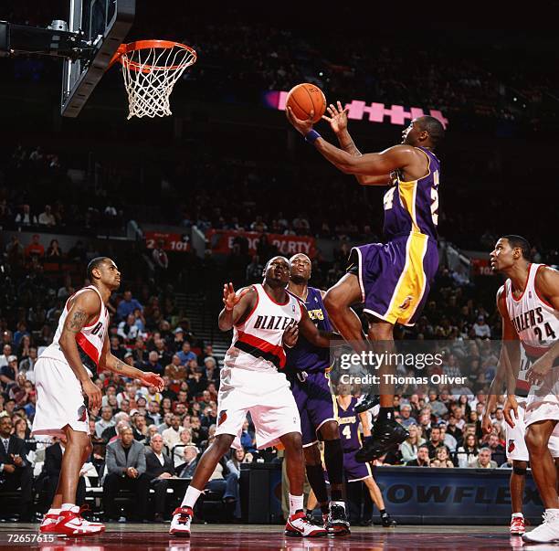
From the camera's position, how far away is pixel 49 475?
396 inches

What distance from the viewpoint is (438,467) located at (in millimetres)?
11211

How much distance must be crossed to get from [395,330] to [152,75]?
10.2 metres

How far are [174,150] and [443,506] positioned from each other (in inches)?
659

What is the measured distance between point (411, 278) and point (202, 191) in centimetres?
1920

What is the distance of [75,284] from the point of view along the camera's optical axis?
17547 mm

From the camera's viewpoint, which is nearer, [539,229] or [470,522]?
[470,522]

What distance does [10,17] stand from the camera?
75.8 feet

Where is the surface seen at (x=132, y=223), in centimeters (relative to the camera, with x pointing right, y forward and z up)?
(-367, 2195, 130)

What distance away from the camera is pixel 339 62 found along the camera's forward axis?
86.6ft

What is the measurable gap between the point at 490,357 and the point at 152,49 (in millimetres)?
10324

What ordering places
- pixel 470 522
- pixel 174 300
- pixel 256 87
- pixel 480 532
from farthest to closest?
pixel 256 87 → pixel 174 300 → pixel 470 522 → pixel 480 532

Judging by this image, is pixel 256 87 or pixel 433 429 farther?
pixel 256 87

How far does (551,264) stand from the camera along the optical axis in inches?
920

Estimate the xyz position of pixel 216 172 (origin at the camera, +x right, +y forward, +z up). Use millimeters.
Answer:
(-1795, 25188, 2961)

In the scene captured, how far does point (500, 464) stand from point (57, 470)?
6.06 meters

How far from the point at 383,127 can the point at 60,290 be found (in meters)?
12.3

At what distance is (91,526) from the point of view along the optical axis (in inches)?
247

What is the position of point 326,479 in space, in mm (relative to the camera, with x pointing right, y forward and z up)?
(568, 10609, -2461)

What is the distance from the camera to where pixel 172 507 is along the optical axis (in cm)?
1059

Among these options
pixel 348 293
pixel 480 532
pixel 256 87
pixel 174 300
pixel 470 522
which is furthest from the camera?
pixel 256 87

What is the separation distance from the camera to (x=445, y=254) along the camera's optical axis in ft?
77.3
